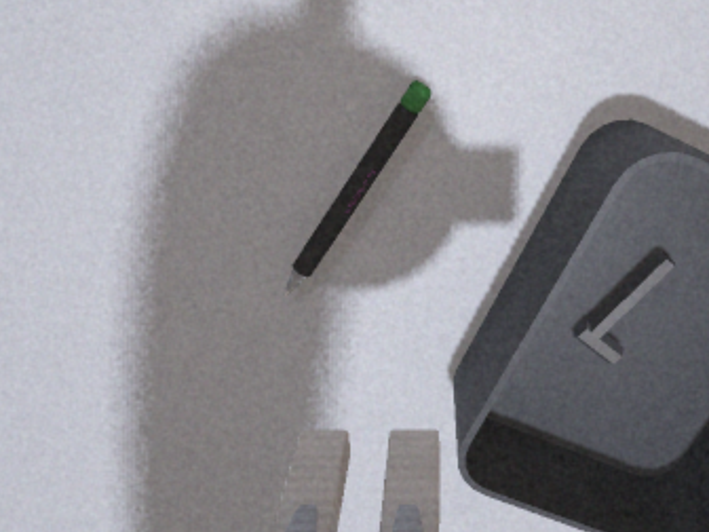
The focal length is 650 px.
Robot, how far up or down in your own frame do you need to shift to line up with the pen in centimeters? 2.6 cm up.
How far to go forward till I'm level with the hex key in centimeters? 8.3 cm.
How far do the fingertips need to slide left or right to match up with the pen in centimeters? 1.1 cm to the left.
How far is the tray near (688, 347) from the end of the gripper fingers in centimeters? 14.2 cm.
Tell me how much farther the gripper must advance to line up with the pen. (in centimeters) 8.7 cm.
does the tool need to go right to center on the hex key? Yes.
